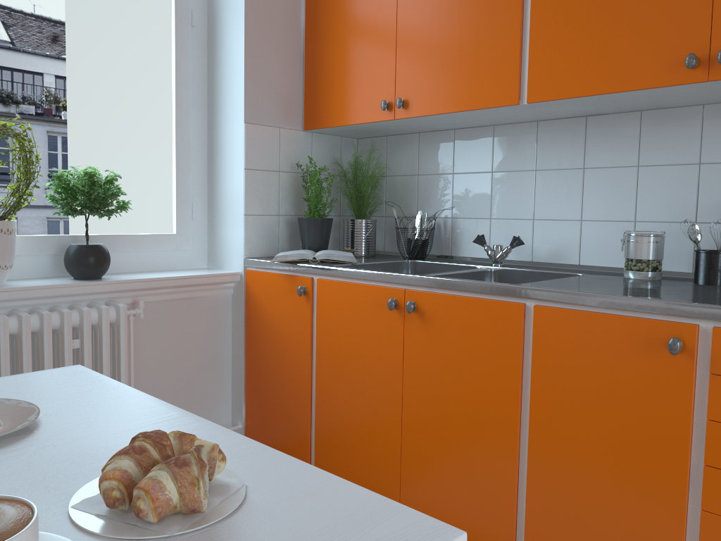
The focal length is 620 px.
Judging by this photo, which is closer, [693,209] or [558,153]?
[693,209]

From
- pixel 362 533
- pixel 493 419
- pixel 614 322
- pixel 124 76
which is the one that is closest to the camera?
pixel 362 533

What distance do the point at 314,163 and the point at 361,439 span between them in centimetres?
113

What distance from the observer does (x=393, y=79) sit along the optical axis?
2375mm

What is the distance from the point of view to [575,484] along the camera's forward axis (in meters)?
1.61

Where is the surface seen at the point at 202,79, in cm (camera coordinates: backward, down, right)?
(-268, -79, -60)

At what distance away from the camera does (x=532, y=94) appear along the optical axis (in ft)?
6.50

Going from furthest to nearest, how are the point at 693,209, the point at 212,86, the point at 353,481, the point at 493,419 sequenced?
the point at 212,86
the point at 353,481
the point at 693,209
the point at 493,419

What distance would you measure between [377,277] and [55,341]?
109cm

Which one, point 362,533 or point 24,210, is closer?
point 362,533

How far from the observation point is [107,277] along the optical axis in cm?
231

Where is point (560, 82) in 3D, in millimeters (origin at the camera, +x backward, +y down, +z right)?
(-1915, -557, 672)

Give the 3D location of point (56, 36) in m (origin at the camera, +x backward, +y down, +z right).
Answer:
(-2.23, -0.81, -1.02)

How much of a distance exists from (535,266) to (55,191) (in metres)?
1.75

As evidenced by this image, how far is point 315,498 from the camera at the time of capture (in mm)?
619

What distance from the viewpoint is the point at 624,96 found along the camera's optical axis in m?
1.86

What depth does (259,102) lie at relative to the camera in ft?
8.46

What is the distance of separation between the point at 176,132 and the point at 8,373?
45.5 inches

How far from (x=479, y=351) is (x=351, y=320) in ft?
1.68

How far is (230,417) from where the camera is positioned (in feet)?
8.81

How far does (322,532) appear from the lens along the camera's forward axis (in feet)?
1.81

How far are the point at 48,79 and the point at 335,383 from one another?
58.6 inches

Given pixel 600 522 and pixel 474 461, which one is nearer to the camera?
pixel 600 522
